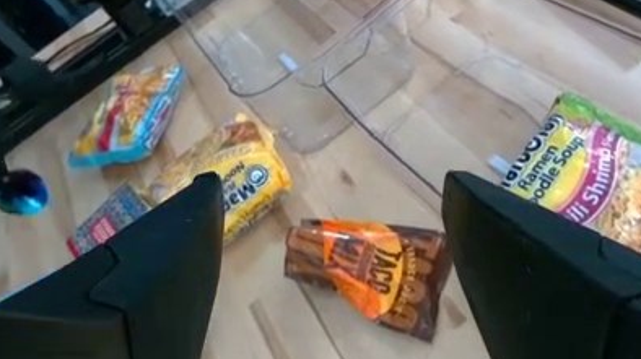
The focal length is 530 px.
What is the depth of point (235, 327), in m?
0.42
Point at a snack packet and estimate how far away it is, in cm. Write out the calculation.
Position in the image: (379, 262)
Endpoints: (287, 252), (441, 288)
Size in the image = √((441 − 287)² + (288 − 252)²) = 158 px
Physical size ≈ 11.4 cm
Distance from the camera = focal length × physical size / size in the image = 530 × 11.4 / 158 = 38.2 cm
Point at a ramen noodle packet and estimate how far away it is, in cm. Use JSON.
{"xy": [596, 169], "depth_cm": 33.1}
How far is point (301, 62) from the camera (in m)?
0.58
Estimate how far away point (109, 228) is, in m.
0.48
